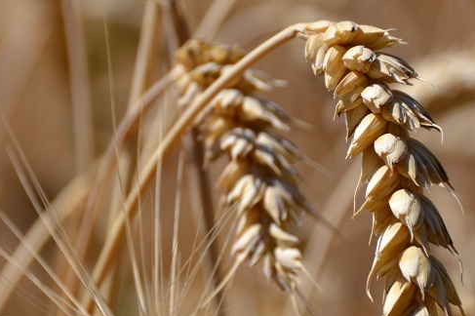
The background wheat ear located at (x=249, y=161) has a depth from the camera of 0.275 m.
